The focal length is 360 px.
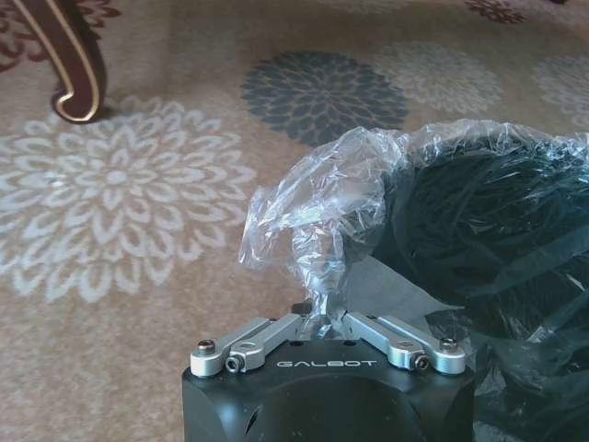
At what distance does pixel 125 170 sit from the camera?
0.607m

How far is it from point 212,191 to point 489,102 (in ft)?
2.345

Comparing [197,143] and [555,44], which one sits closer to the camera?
[197,143]

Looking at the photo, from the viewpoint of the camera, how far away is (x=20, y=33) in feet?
2.639

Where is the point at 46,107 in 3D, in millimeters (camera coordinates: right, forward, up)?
(-469, 676, 223)

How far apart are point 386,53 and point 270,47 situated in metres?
0.313

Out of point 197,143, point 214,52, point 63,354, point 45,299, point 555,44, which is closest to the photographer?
point 63,354

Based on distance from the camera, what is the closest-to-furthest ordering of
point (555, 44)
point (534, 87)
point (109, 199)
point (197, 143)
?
point (109, 199) → point (197, 143) → point (534, 87) → point (555, 44)

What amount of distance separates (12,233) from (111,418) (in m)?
0.307

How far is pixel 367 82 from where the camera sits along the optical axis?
864mm

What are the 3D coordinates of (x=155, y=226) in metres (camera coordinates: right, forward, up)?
(-0.212, 0.549, -0.002)

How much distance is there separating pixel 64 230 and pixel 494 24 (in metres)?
1.350

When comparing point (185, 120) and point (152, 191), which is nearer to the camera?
point (152, 191)

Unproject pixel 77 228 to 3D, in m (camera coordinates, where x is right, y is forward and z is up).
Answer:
(-0.321, 0.530, -0.004)

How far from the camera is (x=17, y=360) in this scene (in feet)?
1.365

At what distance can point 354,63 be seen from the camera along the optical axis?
0.910m

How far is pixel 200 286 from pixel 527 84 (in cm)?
99.7

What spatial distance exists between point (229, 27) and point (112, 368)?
0.863 metres

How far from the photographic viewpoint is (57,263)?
1.619ft

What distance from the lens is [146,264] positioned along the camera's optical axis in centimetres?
51.0

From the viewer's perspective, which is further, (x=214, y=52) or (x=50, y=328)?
(x=214, y=52)

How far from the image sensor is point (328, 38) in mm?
972

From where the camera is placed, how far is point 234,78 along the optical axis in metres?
0.806
